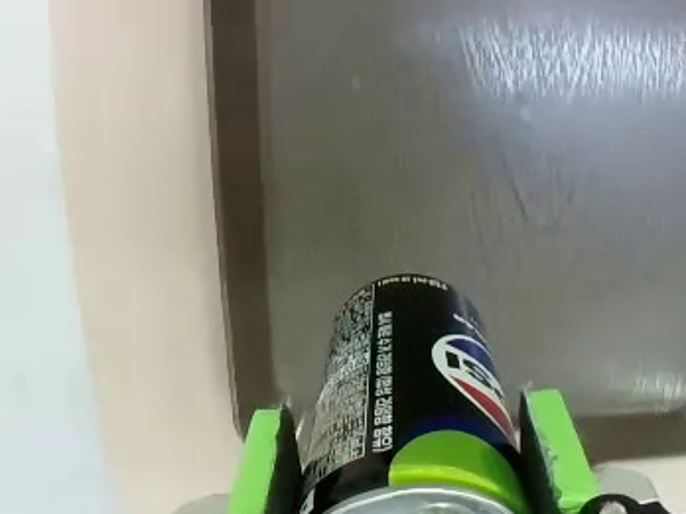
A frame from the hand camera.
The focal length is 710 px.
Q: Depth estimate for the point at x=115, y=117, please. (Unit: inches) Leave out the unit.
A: 13.8
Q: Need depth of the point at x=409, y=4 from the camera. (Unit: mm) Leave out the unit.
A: 316
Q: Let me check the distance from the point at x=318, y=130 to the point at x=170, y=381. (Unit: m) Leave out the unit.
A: 0.172
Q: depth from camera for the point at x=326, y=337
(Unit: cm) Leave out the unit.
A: 37.8
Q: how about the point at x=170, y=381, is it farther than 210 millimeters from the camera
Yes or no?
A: yes
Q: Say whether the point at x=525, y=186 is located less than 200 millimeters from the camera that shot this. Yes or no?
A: no
